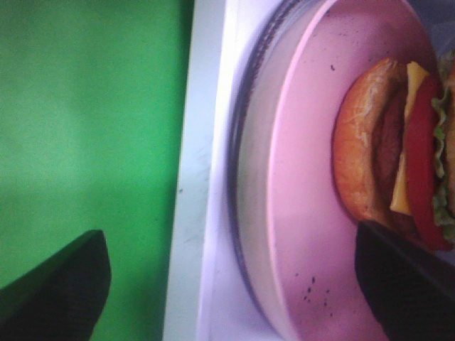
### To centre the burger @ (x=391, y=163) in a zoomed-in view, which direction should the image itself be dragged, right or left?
left

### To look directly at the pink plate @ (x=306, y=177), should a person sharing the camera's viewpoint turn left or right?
right

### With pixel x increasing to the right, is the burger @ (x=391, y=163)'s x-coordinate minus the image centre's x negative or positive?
positive

